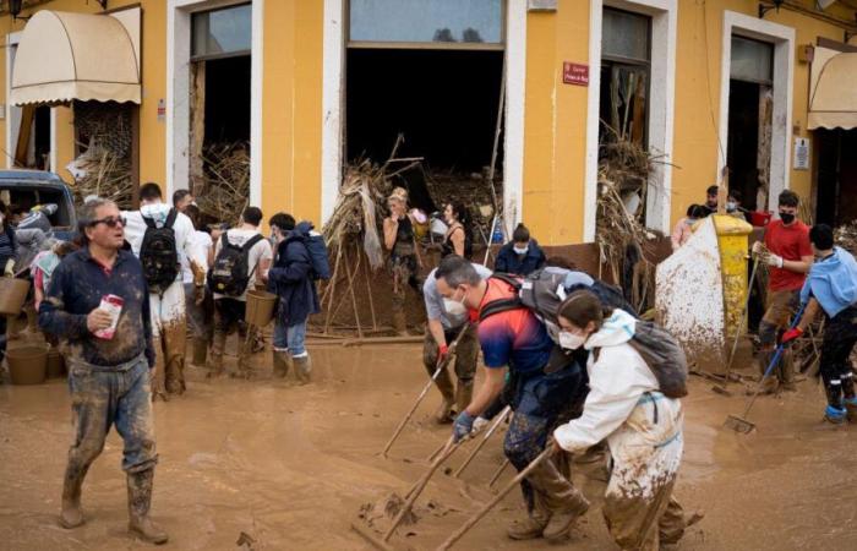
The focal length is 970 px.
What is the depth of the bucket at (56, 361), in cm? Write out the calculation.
Endpoints: (55, 347), (55, 378)
Physical size ≈ 30.7 cm
Size in pixels = 378 − 347 = 31 px
Depth = focal length × physical size ÷ size in pixels = 970 × 30.7 ÷ 31 = 960.6 cm
